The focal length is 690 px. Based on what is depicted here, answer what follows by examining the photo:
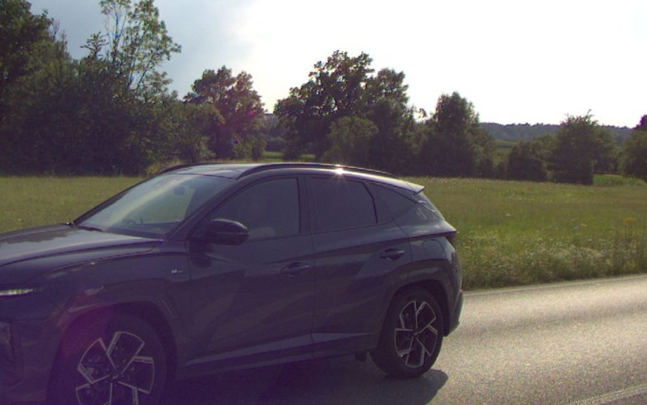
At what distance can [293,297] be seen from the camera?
4914mm

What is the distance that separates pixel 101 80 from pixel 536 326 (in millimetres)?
47094

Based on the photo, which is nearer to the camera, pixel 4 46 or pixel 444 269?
pixel 444 269

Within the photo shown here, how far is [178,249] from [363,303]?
165 cm

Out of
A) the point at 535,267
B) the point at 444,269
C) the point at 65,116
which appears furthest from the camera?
the point at 65,116

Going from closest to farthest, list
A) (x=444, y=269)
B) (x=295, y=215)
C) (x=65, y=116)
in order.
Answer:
(x=295, y=215), (x=444, y=269), (x=65, y=116)

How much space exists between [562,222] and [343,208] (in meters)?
14.4

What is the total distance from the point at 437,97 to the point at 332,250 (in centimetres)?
7733

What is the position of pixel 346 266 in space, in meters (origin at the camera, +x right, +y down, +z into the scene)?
(0.15, 0.45, 5.27)

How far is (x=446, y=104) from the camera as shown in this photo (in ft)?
265

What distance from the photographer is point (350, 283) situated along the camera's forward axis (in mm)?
5345

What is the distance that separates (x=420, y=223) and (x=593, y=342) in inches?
102

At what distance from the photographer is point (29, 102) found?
145ft

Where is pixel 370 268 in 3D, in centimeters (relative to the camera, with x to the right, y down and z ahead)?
(33, 48, 547)

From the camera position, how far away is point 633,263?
1553 cm

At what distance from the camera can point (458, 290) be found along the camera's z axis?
6.25 metres

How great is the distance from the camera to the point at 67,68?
48170mm

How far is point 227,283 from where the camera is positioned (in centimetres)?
450

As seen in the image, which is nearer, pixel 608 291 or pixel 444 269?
pixel 444 269

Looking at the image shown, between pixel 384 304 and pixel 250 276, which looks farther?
pixel 384 304

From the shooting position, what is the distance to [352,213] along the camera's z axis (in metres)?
5.94

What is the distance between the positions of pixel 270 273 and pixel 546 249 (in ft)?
34.9

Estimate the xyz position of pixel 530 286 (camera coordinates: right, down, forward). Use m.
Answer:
(3.03, 1.22, 11.26)
